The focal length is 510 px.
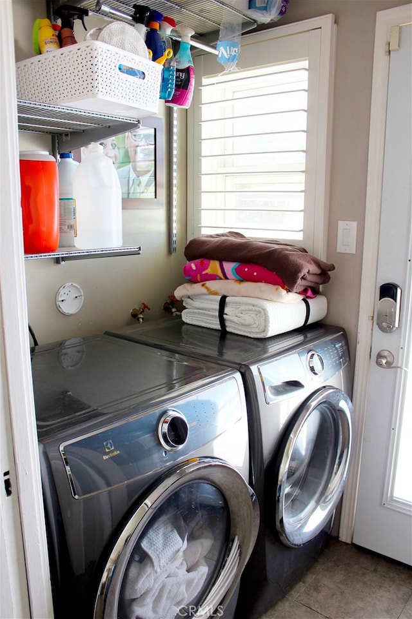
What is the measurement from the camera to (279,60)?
81.5 inches

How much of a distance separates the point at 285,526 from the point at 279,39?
184cm

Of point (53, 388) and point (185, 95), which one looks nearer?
point (53, 388)

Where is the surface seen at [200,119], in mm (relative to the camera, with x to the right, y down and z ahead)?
(-23, -862, 2314)

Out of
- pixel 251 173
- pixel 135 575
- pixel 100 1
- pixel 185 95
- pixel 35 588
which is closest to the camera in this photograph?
pixel 35 588

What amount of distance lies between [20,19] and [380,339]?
1.70 meters

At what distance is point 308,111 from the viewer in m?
2.04

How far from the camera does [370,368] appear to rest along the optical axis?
2051 mm

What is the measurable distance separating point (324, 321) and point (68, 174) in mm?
1213

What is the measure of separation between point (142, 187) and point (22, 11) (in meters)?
0.76

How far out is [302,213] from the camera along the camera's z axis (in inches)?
84.0

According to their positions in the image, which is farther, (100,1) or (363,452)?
(363,452)

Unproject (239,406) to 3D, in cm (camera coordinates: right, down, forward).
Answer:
(10, 28, 149)

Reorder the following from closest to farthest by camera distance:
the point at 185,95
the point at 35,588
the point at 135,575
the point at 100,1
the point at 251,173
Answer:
the point at 35,588, the point at 135,575, the point at 100,1, the point at 185,95, the point at 251,173

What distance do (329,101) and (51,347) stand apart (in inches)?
55.4

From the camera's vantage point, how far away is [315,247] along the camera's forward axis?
2121 mm

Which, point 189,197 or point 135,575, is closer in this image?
point 135,575

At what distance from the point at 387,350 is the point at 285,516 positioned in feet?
2.46

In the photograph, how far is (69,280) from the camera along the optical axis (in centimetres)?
195

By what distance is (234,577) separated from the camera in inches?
59.3

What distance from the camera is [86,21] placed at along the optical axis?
1.87m

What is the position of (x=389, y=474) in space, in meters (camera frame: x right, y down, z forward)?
(0.74, 0.66, 2.06)

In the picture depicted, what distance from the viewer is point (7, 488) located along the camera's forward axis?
3.12 ft
